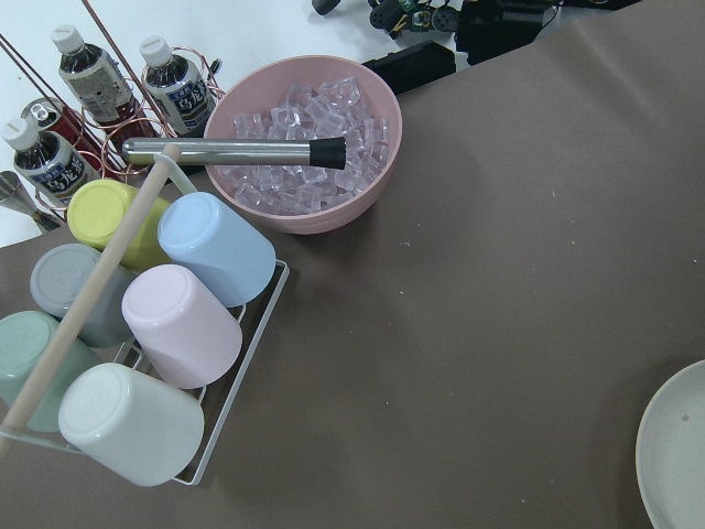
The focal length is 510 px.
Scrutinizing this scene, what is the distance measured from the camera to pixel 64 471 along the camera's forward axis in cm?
48.6

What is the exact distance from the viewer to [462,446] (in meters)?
0.451

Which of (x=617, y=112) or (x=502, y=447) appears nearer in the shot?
(x=502, y=447)

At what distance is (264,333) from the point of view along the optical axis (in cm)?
51.8

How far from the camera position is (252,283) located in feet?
1.396

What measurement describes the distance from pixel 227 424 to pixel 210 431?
17 millimetres

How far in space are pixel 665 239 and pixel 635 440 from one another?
0.658 feet

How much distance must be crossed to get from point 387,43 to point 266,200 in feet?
1.501

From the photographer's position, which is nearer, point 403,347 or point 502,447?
point 502,447

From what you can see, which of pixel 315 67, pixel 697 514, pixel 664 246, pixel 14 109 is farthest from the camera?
pixel 14 109

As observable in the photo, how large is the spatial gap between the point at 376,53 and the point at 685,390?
0.649 meters

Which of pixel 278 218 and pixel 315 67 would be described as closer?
pixel 278 218

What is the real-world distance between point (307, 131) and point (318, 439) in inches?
12.13

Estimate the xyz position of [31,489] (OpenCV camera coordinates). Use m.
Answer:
(-0.304, 0.210, 0.482)

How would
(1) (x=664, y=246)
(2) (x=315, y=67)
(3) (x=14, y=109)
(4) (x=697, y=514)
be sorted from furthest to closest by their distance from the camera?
(3) (x=14, y=109) > (2) (x=315, y=67) > (1) (x=664, y=246) > (4) (x=697, y=514)

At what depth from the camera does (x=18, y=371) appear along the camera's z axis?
1.150ft

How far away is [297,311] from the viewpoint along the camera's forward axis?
0.524 metres

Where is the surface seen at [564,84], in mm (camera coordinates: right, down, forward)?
(248, -214, 599)

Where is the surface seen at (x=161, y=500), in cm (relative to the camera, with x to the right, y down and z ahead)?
(-17.4, 21.1, 46.3)

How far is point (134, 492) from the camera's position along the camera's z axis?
18.47 inches

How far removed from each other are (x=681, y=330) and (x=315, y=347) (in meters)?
0.340

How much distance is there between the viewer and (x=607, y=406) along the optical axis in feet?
1.476

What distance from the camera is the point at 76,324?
0.348 m
